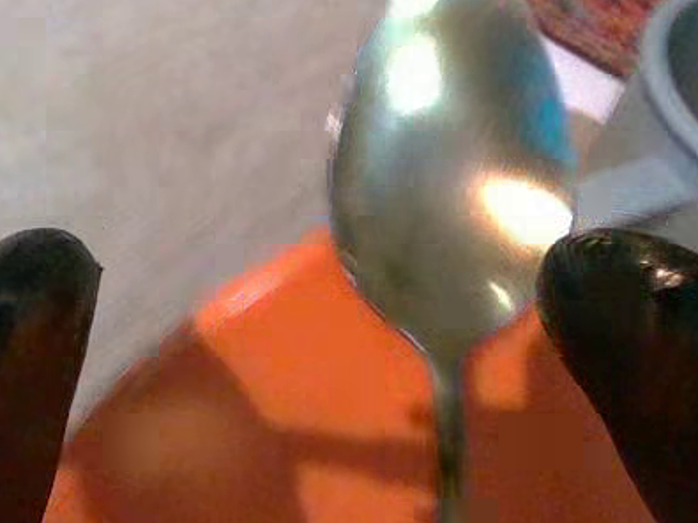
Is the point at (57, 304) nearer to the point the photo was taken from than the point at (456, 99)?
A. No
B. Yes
B.
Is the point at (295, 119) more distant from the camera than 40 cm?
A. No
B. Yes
A.
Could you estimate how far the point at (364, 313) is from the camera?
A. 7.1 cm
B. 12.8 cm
B.
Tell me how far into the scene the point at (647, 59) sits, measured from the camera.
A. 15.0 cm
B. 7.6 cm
A.
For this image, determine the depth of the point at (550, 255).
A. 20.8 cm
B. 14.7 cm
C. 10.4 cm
C.
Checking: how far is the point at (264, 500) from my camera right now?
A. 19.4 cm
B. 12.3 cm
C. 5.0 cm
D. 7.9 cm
B.
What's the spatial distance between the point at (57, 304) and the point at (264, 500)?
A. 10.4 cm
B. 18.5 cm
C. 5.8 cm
C.
